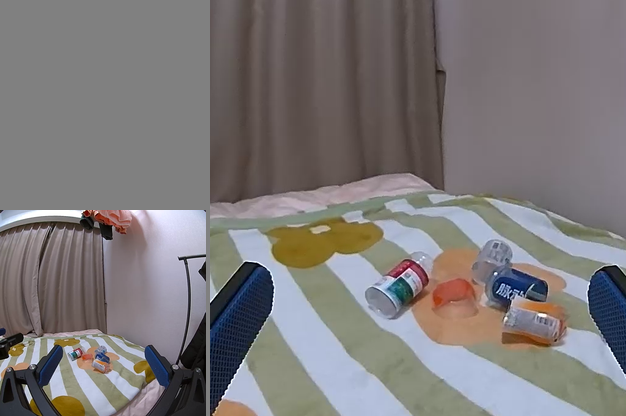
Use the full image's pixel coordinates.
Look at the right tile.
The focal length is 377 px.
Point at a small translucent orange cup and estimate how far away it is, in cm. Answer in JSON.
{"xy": [453, 292], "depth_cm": 60.7}
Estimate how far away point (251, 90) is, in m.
1.08
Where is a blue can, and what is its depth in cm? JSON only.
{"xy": [516, 289], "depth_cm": 54.3}
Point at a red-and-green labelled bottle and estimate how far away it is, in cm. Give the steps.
Pixel: (400, 284)
Opposite edges: (390, 271), (414, 301)
Span in pixels = √((414 − 390)² + (301 − 271)²) = 38 px
Real span ≈ 6.3 cm
Depth = focal length × real span / span in pixels = 377 × 6.3 / 38 = 62.5 cm
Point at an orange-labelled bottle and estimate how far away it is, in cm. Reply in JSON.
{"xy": [535, 321], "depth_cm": 46.8}
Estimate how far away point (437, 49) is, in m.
1.36
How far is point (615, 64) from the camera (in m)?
0.84
